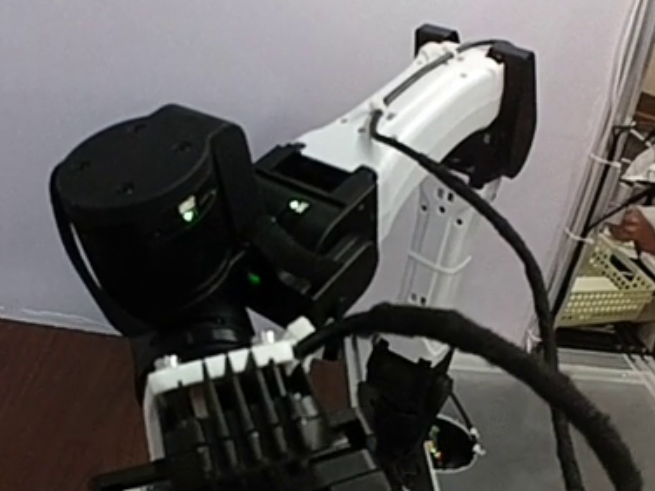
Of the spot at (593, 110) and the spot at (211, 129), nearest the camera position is the spot at (211, 129).
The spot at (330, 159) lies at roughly 308 millimeters from the camera.
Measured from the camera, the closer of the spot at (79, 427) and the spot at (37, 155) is the spot at (79, 427).
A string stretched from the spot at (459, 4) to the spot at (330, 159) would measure 449 millimeters.
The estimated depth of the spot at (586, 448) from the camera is 687 millimeters.
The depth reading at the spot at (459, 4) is 652 millimeters.
